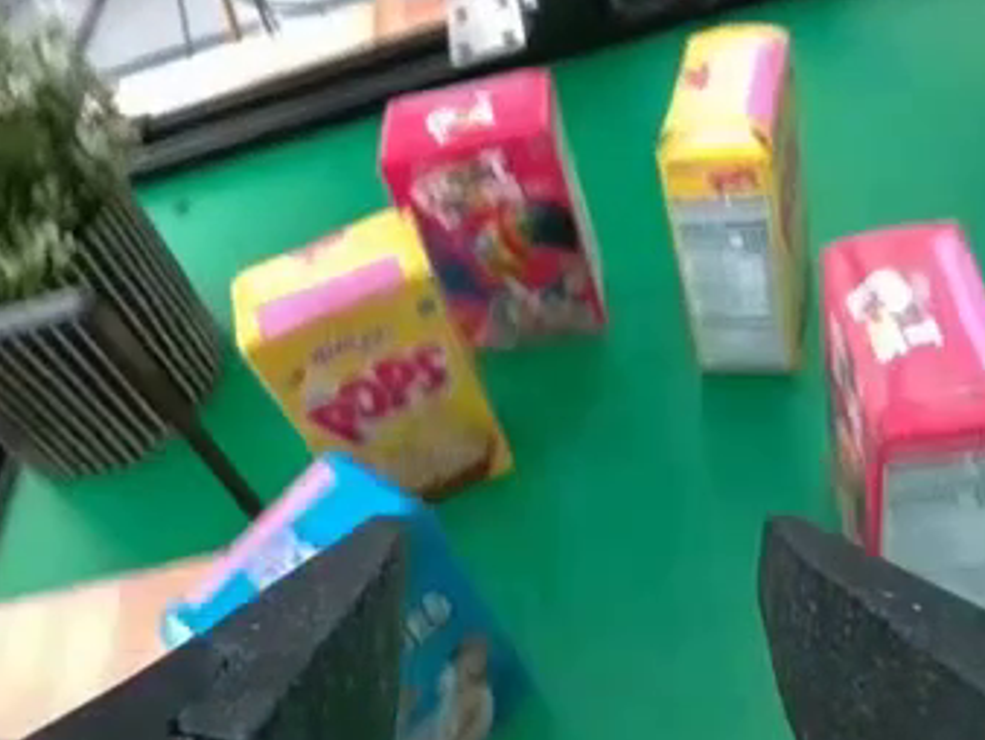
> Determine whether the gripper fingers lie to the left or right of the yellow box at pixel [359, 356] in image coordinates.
right
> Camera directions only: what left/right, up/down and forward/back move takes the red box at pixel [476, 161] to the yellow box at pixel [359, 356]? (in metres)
left 0.042 metres / down 0.081 metres / back 0.036 metres
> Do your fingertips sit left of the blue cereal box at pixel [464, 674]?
no
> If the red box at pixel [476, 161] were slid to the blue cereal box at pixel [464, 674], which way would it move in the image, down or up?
down
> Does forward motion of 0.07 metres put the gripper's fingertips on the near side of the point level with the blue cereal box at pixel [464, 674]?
yes
